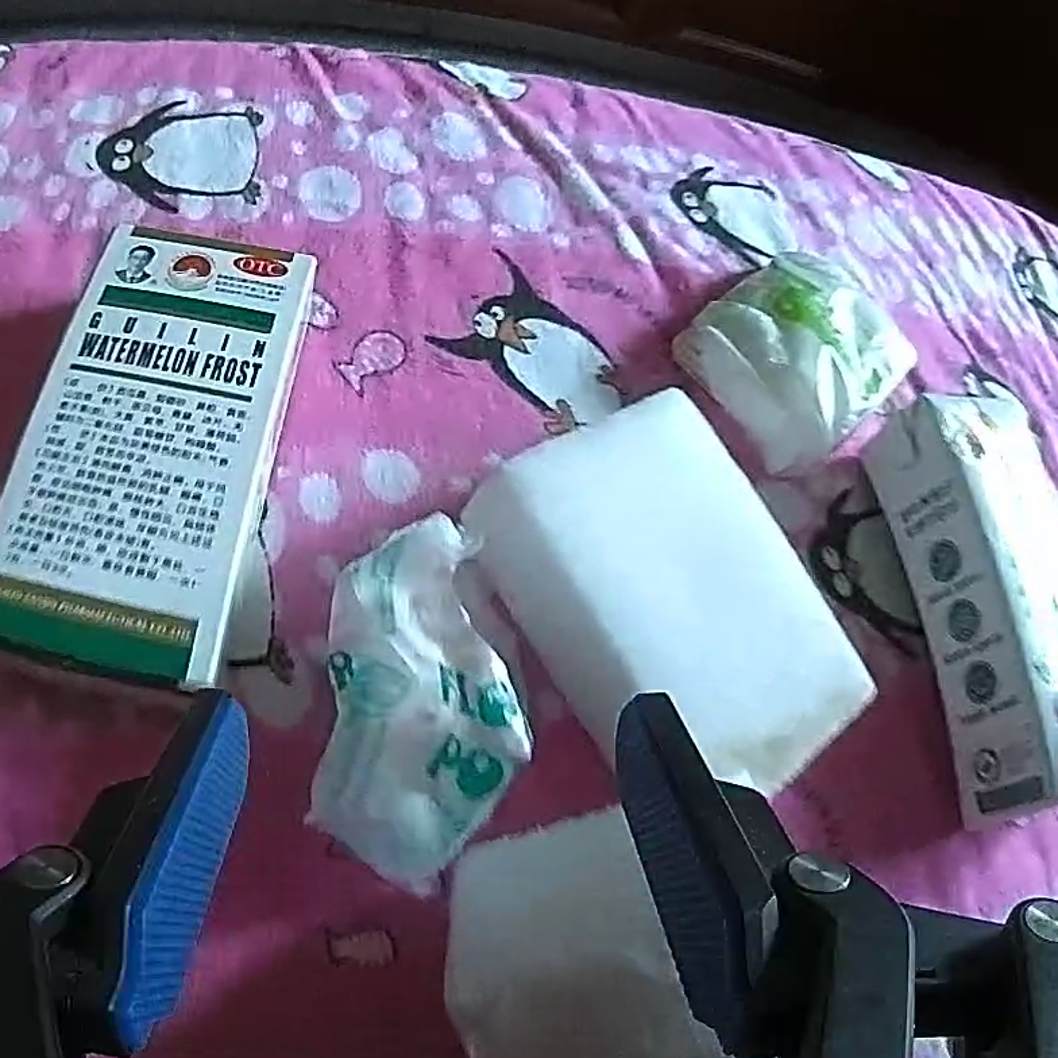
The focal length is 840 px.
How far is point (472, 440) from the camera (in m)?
0.21
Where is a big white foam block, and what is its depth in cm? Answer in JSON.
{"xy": [656, 576], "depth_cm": 16.4}
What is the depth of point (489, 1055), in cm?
12.6
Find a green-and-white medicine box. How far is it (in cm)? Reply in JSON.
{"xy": [145, 455], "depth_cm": 15.6}
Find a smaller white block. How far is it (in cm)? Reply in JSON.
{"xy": [562, 941], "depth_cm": 12.6}
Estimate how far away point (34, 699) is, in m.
0.16
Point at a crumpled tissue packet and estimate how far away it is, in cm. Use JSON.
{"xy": [416, 711], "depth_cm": 13.2}
